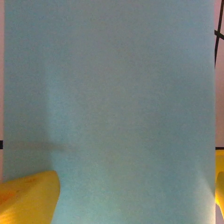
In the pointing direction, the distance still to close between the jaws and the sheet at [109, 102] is 2.7 cm.
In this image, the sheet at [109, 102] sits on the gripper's left.
